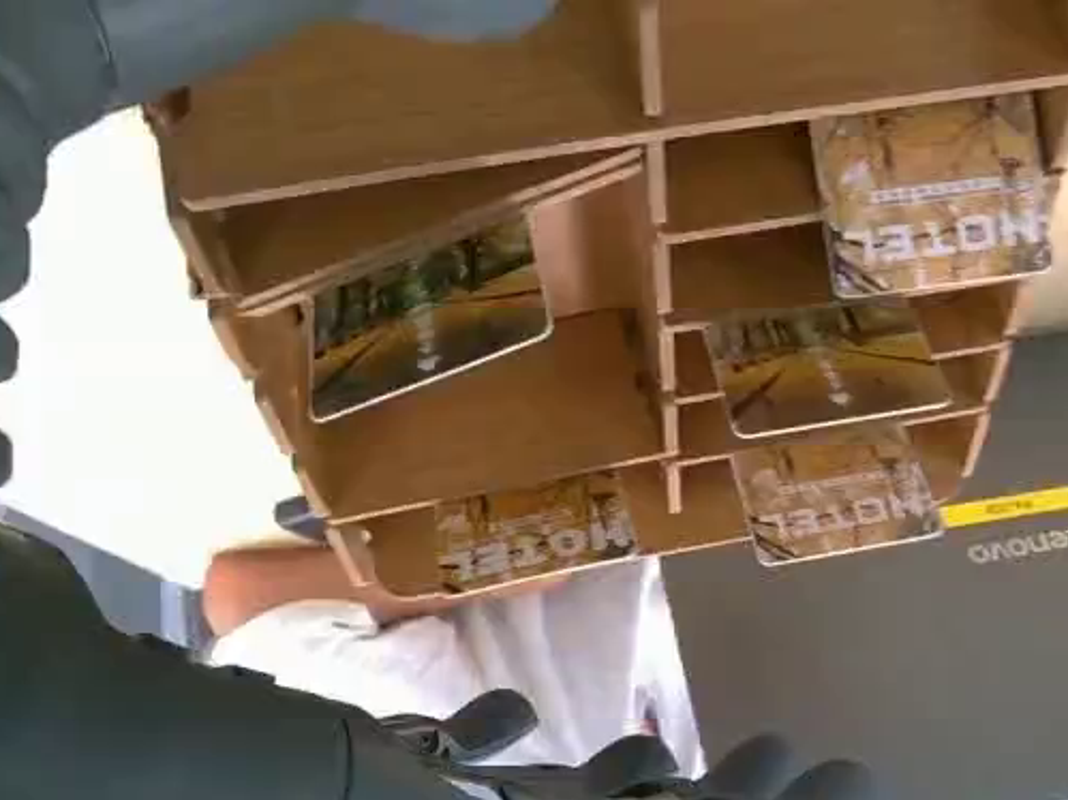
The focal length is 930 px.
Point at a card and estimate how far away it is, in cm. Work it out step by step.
Location: (441, 311)
Endpoints: (310, 361), (539, 276)
Apparent span = sqrt((539 - 310)^2 + (361 - 276)^2) = 244 px
Actual span ≈ 5.3 cm
Distance from the camera = focal length * actual span / apparent span = 930 * 5.3 / 244 = 20.2 cm
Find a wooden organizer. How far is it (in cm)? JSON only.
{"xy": [611, 122], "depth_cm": 19.4}
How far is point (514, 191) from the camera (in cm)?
20.1
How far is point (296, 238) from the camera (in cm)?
20.6
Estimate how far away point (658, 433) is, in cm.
27.1
